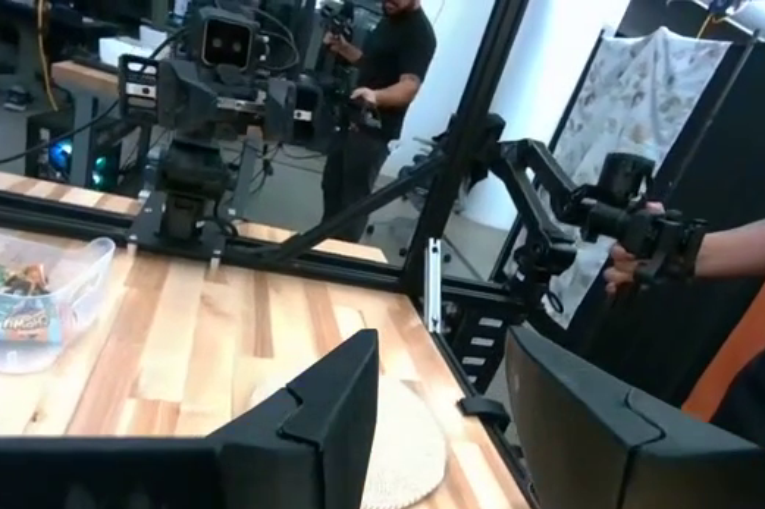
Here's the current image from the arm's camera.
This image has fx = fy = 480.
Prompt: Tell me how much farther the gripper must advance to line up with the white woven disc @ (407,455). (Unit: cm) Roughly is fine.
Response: 27

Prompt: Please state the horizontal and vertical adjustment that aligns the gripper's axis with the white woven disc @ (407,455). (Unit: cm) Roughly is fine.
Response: left by 1; down by 27

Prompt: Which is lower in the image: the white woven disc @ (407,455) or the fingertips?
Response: the white woven disc @ (407,455)

